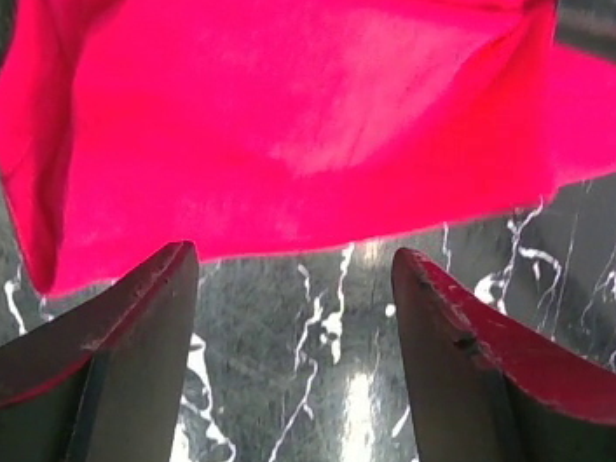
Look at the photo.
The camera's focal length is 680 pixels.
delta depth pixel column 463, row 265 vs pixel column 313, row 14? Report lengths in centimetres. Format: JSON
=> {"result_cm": 10.8}
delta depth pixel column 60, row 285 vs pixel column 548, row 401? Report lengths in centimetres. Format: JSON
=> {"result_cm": 16.6}
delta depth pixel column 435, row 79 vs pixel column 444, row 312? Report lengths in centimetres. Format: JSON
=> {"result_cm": 15.8}
